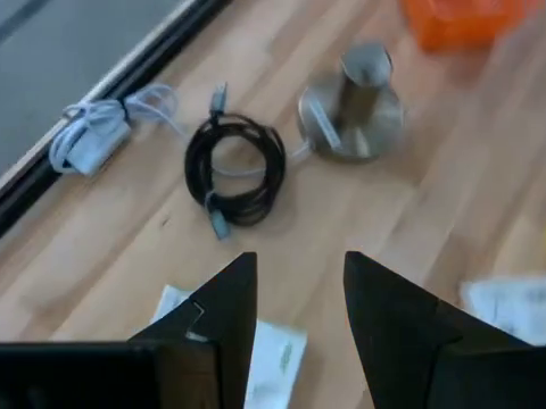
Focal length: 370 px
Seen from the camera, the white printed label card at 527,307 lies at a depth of 11.3 inches.
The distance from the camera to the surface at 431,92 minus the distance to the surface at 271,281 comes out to 2.7 inches.
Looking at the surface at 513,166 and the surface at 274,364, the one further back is the surface at 513,166.
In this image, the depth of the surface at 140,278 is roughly 12.1 inches.
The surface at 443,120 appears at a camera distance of 14.3 inches.
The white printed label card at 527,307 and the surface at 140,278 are 12.3 inches apart.
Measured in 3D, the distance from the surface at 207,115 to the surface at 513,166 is 11.7 inches.
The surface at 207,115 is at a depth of 14.3 inches.
